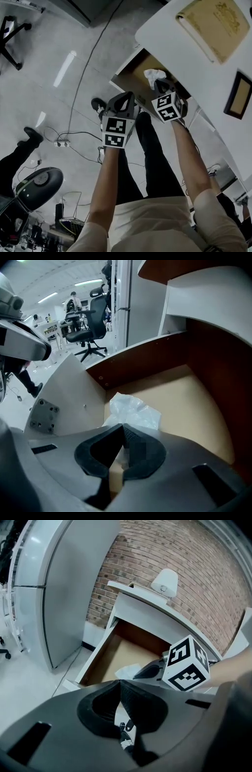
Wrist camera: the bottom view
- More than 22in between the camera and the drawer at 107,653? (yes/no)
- No.
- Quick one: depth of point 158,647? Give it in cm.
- Approx. 39.6cm.
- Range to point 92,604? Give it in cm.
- Approx. 71.1cm.
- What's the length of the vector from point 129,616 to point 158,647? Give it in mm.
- Approx. 252mm.
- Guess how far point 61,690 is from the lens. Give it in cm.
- Approx. 43.4cm.
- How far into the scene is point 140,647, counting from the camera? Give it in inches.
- Approx. 15.6in.
